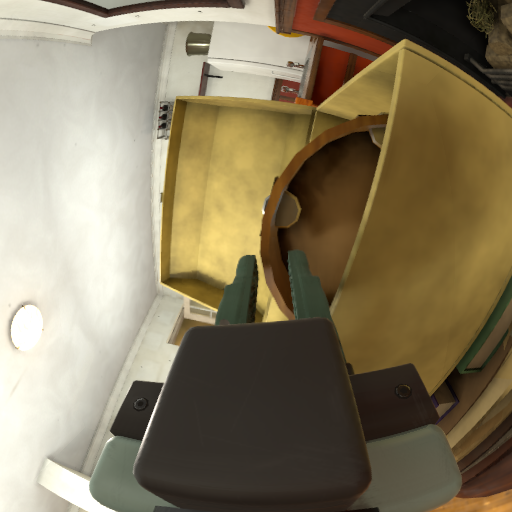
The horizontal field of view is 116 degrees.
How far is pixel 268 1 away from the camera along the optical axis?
67.8cm

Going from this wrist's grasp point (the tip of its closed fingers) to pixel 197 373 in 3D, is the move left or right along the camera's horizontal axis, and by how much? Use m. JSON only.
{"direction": "left", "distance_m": 0.021}

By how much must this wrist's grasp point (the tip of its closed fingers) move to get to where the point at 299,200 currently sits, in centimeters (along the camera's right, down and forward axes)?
(2.2, -4.8, 2.3)

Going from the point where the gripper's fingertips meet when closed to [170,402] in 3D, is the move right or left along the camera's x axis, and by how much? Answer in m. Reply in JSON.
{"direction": "left", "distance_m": 0.025}

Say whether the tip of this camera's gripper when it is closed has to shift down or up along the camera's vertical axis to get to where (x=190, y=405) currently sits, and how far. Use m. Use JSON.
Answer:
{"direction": "down", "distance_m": 0.017}

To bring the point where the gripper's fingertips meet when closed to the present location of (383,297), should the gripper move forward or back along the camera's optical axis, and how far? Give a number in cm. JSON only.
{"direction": "back", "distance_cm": 3.9}

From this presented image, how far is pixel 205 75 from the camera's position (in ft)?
7.07

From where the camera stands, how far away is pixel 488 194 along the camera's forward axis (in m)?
0.10

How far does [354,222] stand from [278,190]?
0.07 meters

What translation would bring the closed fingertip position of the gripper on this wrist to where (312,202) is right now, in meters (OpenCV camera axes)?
(0.032, -0.047, 0.021)

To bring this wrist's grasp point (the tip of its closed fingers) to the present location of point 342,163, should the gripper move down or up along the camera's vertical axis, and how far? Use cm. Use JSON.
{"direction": "up", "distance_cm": 7.4}

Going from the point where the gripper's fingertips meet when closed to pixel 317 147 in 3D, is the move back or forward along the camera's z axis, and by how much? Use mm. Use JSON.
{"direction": "back", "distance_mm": 31}

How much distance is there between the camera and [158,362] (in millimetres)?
3039

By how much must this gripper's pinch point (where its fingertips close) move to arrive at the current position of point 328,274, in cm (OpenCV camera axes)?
(5.0, 1.0, 4.0)

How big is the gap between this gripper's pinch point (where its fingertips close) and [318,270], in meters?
0.06

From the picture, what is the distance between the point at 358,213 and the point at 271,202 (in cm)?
7.5

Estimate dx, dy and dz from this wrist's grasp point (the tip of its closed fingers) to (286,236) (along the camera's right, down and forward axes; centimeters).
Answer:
(1.3, -2.1, 3.6)

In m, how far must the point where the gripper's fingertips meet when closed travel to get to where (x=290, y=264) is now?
0.03

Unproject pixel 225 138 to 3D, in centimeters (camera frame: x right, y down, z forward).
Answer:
(-5.8, -22.3, 44.3)

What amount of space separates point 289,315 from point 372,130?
5.69 inches
